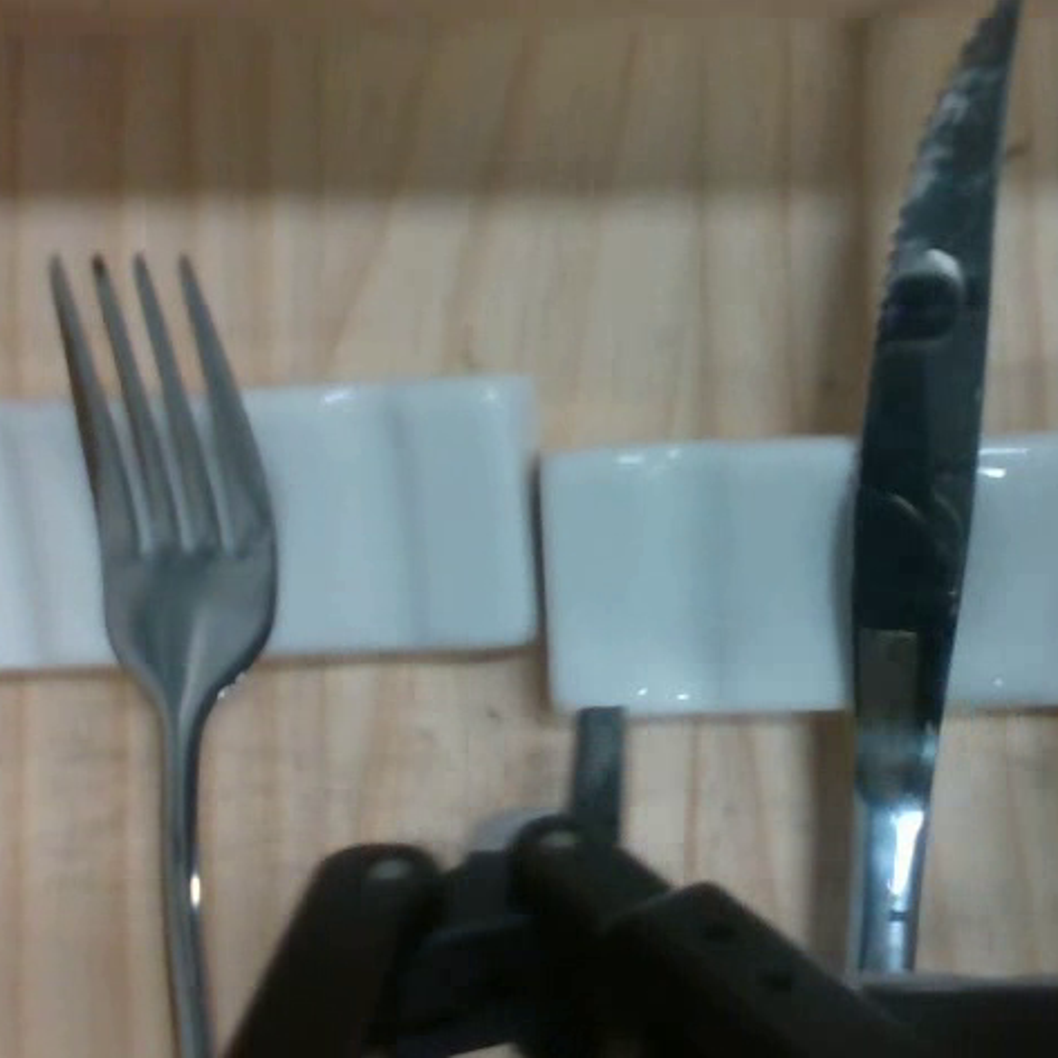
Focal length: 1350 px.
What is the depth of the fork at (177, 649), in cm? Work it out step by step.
Real span: about 2.4 cm
Endpoints: (117, 659), (268, 635)
Span in pixels = sqrt((268 - 117)^2 + (659 - 635)^2) = 153 px
Distance = focal length * real span / span in pixels = 1350 * 2.4 / 153 = 21.2 cm
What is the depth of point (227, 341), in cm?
23.2
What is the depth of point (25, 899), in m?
0.24
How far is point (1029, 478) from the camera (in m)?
0.21
